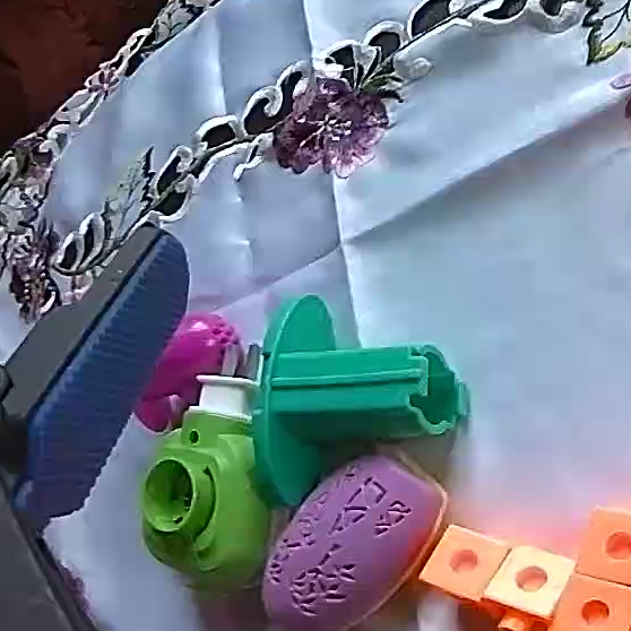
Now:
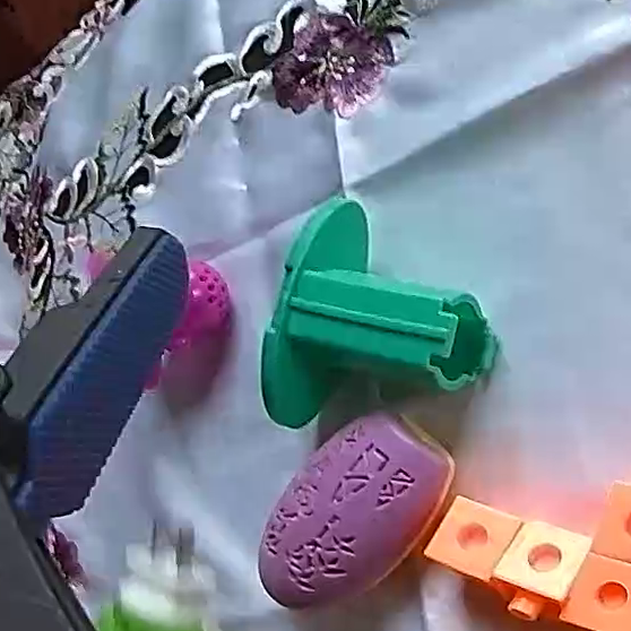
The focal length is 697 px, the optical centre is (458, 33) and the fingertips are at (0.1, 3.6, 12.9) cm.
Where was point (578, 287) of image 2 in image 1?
[556, 335]
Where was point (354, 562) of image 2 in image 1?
[354, 587]
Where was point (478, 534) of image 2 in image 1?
[470, 559]
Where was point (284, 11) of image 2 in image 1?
[284, 76]
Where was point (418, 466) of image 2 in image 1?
[414, 497]
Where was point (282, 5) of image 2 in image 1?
[281, 70]
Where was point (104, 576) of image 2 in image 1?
[110, 617]
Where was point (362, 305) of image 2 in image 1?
[344, 368]
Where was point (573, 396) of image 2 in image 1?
[551, 438]
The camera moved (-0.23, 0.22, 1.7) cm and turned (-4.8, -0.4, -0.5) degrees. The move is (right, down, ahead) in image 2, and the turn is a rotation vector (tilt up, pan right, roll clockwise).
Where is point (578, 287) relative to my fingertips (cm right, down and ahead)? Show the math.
In image 1: (556, 335)
Lens distortion: too large to triangulate
Estimated depth ≈ 18.8 cm
Right of the camera ≈ 3.4 cm
Down from the camera ≈ 7.3 cm
From the fingertips = (right, down, depth) − fingertips = (3.4, 7.3, 18.8) − (0.1, 3.6, 12.9) = (3.3, 3.7, 5.9) cm
Between the fingers? no
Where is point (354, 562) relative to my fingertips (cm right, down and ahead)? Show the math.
In image 1: (354, 587)
Lens distortion: too large to triangulate
Estimated depth ≈ 14.4 cm
Right of the camera ≈ -2.7 cm
Down from the camera ≈ 14.0 cm
From the fingertips = (right, down, depth) − fingertips = (-2.7, 14.0, 14.4) − (0.1, 3.6, 12.9) = (-2.8, 10.4, 1.5) cm
Between the fingers? no
